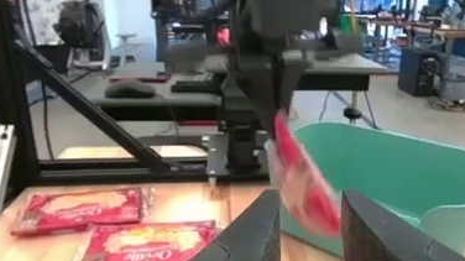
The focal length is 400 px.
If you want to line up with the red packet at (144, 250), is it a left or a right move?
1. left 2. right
1.
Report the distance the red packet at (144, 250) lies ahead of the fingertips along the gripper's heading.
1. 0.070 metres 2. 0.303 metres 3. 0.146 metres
2.
